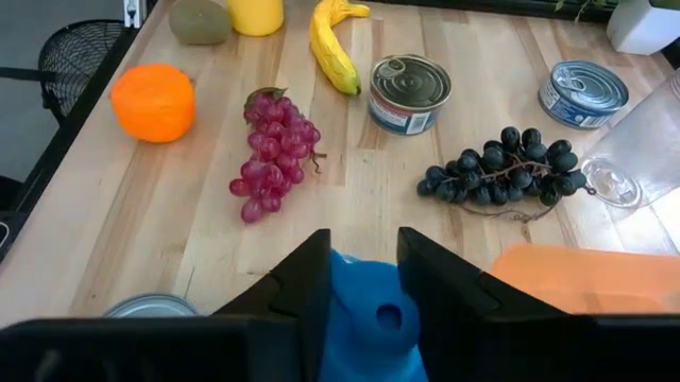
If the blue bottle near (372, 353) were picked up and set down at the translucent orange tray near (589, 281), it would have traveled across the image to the right.
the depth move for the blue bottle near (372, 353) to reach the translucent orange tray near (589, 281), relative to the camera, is farther
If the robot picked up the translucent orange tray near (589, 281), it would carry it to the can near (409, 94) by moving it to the left in the frame.
